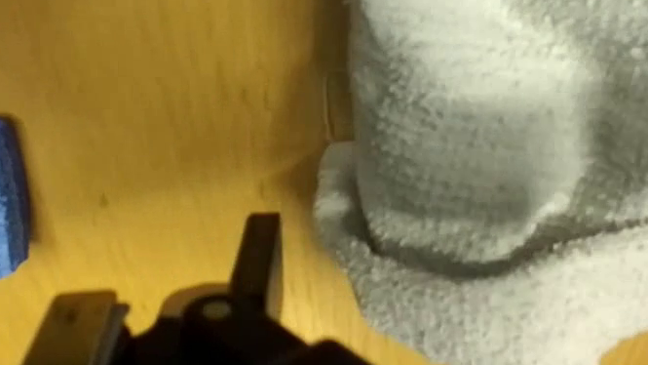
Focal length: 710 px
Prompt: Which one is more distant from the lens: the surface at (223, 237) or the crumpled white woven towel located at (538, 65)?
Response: the surface at (223, 237)

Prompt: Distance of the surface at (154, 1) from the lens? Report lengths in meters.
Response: 0.201 meters

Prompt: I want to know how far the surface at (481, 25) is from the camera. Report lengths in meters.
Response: 0.188 meters

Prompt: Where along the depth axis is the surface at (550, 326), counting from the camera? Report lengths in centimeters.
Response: 22.2 centimeters

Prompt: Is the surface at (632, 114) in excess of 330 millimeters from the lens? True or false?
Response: false

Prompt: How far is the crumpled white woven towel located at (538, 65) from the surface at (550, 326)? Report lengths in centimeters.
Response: 8.3 centimeters

